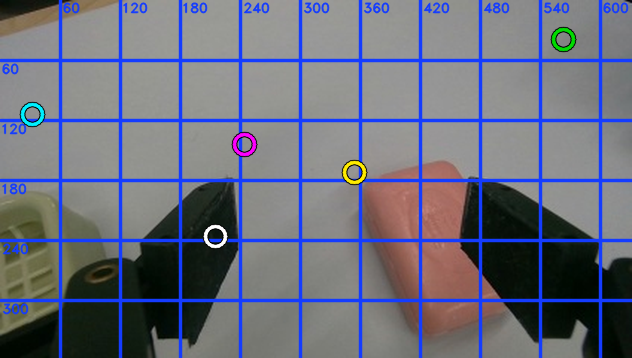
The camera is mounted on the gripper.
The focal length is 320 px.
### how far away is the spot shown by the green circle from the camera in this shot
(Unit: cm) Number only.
27.9

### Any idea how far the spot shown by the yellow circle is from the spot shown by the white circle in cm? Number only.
12.9

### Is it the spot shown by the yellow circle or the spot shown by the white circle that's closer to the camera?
spot shown by the white circle

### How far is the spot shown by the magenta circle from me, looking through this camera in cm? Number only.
21.0

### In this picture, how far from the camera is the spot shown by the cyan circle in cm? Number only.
22.2

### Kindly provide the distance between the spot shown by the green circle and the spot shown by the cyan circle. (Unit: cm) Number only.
42.2

